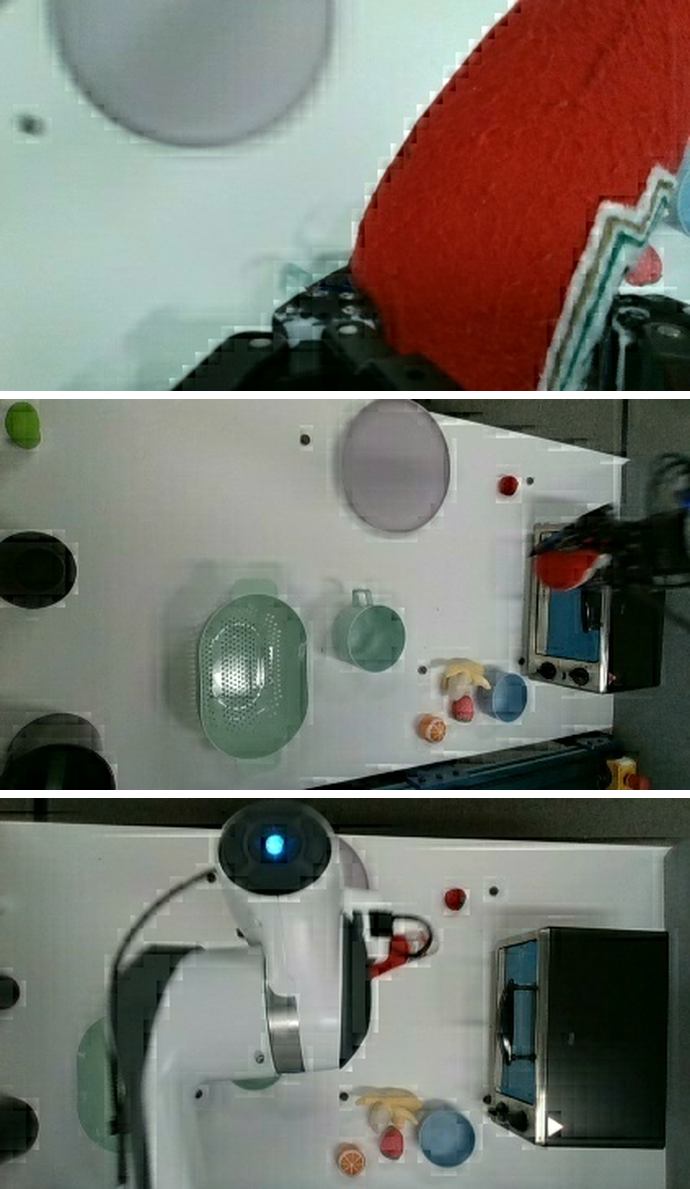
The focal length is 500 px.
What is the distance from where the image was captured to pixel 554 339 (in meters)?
0.118
